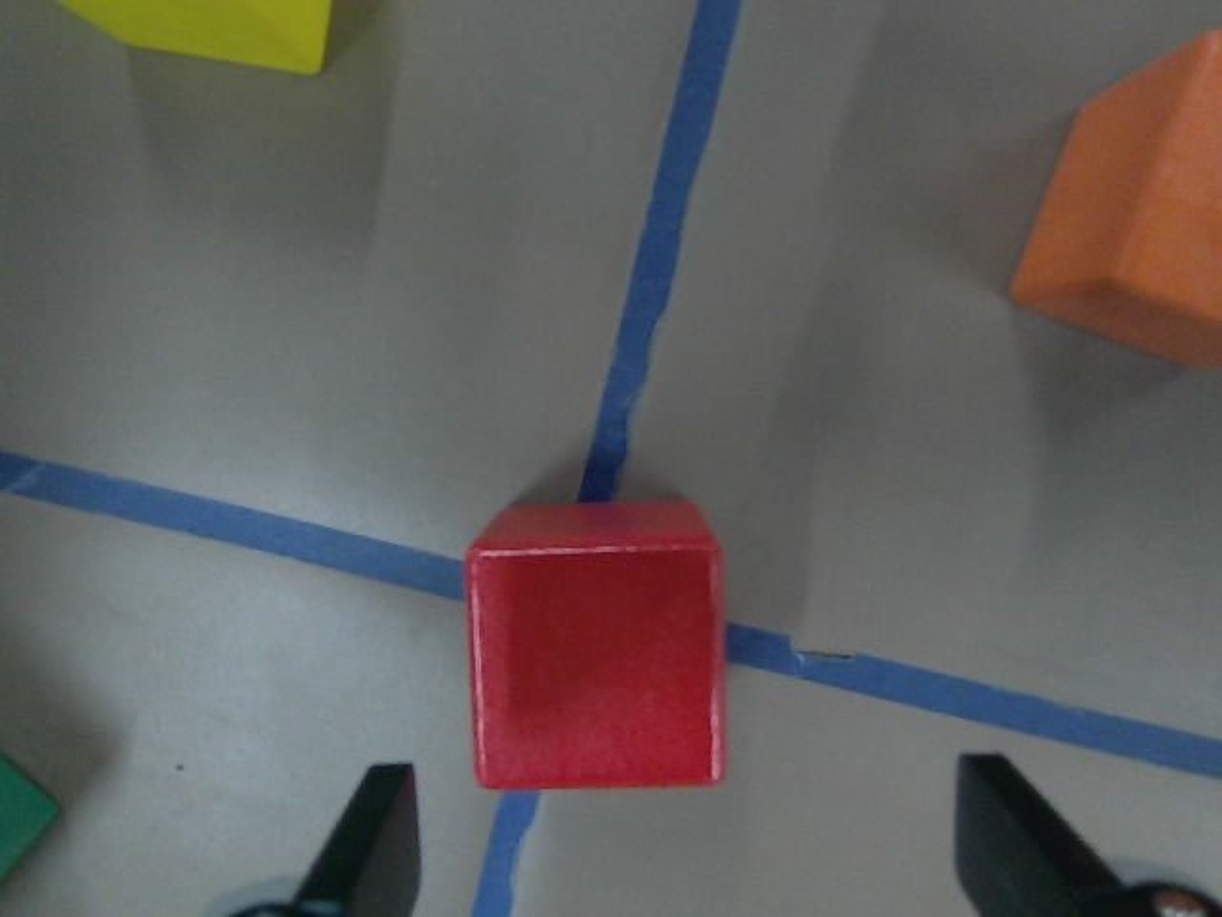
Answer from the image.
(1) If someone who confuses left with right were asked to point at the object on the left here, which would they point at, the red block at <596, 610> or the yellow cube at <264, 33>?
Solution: the red block
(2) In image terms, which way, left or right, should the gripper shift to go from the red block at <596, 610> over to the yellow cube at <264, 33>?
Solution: left
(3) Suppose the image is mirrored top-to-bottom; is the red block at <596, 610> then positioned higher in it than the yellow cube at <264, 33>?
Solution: yes
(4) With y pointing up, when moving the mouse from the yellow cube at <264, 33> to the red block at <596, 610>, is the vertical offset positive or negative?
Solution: negative
